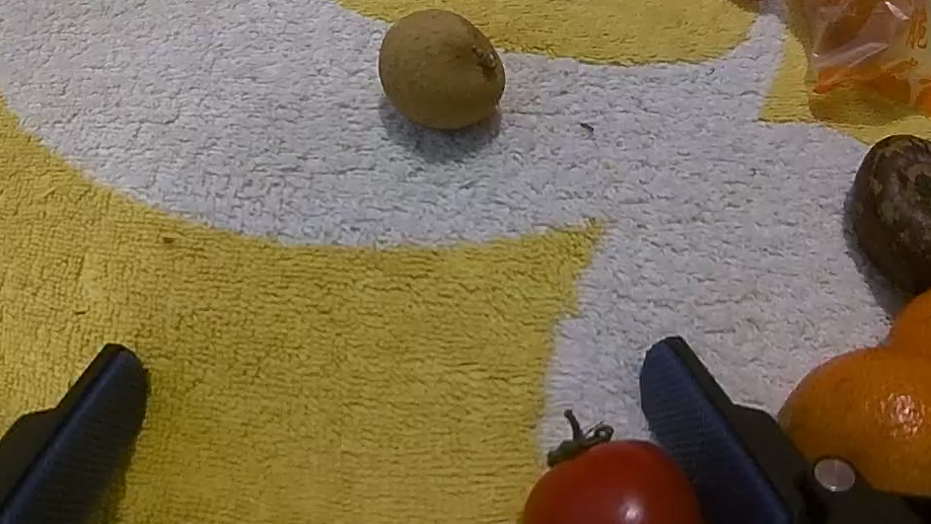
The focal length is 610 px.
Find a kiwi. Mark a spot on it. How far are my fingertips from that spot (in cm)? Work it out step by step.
Where the fingertips would meet: pixel (391, 333), depth: about 13.1 cm
Kiwi: pixel (439, 68), depth: about 12.7 cm
Ahead = object depth - fingertip depth = 12.7 - 13.1 = -0.4 cm
Right of the fingertips: about 1.0 cm
Down from the fingertips: about -5.7 cm
Straight-line distance = sqrt(ahead^2 + right^2 + down^2) = sqrt((-0.4)^2 + 1.0^2 + (-5.7)^2) = 5.8 cm
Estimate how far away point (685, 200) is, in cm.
13.0
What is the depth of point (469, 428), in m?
0.10
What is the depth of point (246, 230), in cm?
12.8
